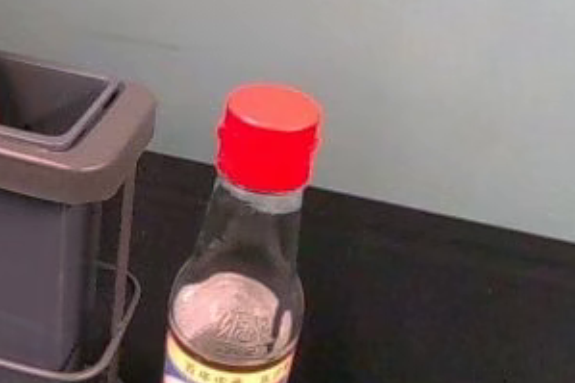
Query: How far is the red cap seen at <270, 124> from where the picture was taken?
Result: 21.7 centimetres
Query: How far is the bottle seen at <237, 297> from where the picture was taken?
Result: 24.4 centimetres
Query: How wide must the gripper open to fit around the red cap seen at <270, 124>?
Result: 2.9 centimetres
